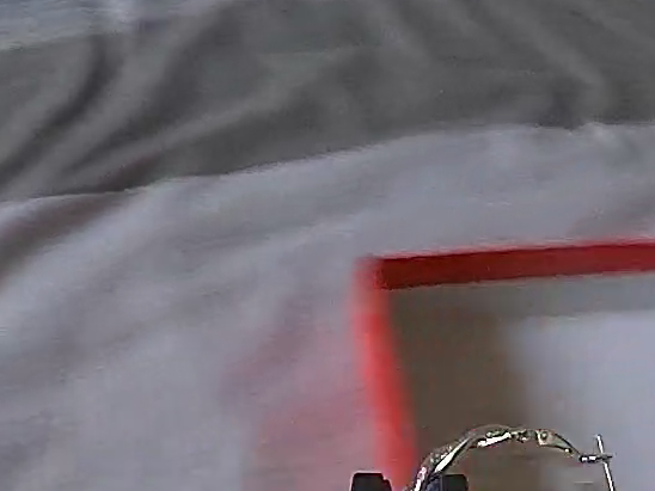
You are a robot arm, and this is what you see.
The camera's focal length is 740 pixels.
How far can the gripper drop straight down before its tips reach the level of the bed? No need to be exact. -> 80 millimetres
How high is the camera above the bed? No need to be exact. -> 201 millimetres
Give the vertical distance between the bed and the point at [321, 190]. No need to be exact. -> 0 millimetres
